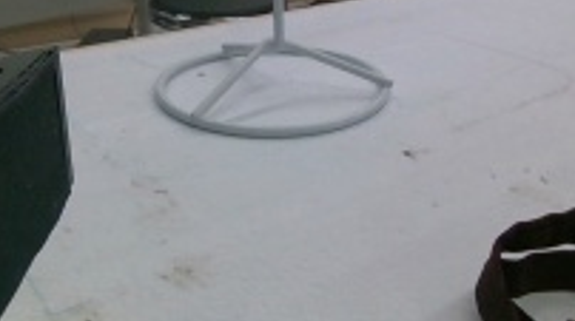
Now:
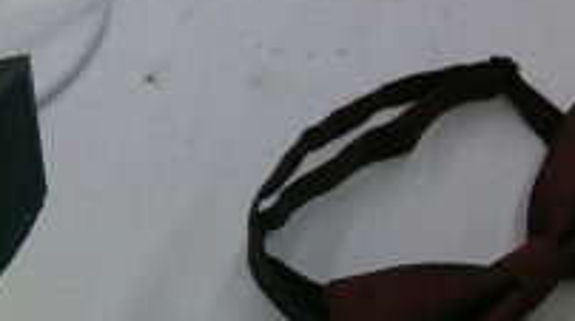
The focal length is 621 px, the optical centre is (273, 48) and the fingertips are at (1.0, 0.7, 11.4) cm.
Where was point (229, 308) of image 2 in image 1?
out of view
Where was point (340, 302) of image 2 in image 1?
out of view
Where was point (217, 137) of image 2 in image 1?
[462, 211]
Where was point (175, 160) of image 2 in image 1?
[412, 211]
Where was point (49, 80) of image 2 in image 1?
[310, 124]
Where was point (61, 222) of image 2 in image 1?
[286, 211]
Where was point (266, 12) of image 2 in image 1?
[541, 150]
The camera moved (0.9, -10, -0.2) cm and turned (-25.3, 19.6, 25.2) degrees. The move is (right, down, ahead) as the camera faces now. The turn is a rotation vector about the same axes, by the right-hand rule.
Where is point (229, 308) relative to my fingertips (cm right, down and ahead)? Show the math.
Match in image 1: out of view, so can't triangulate
Depth by eye ≈ 20.6 cm
Right of the camera = (x - centre x) × depth / focal length = (229 - 273) × 20.6 / 621 = -1.5 cm
Down from the camera = (y - centre y) × depth / focal length = (308 - 48) × 20.6 / 621 = 8.6 cm
Offset = (right, down, depth) - fingertips = (-1.5, 8.6, 20.6) - (1.0, 0.7, 11.4) = (-2.5, 7.9, 9.2) cm
Between the fingers? no
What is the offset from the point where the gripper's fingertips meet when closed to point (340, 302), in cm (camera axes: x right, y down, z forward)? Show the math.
Match in image 1: out of view, so can't triangulate
Depth by eye ≈ 17.7 cm
Right of the camera = (x - centre x) × depth / focal length = (340 - 273) × 17.7 / 621 = 1.9 cm
Down from the camera = (y - centre y) × depth / focal length = (302 - 48) × 17.7 / 621 = 7.2 cm
Offset = (right, down, depth) - fingertips = (1.9, 7.2, 17.7) - (1.0, 0.7, 11.4) = (0.9, 6.5, 6.3) cm
Between the fingers? no
